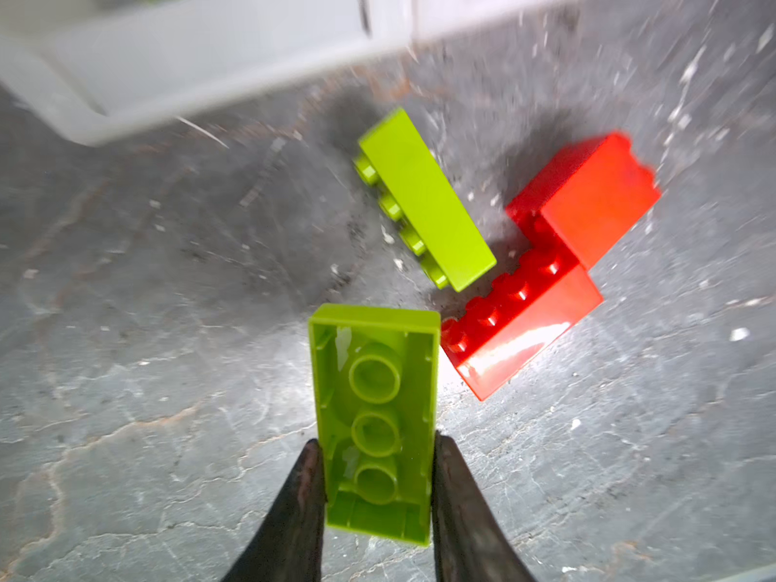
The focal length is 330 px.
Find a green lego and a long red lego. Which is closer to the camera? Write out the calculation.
Green lego: pixel (373, 346), depth ≈ 8.3 cm
Long red lego: pixel (593, 192), depth ≈ 12.6 cm
Depths: 8.3 < 12.6
Closer: green lego
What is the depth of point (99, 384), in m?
0.15
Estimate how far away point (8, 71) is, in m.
0.09
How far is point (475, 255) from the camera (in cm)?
12.7
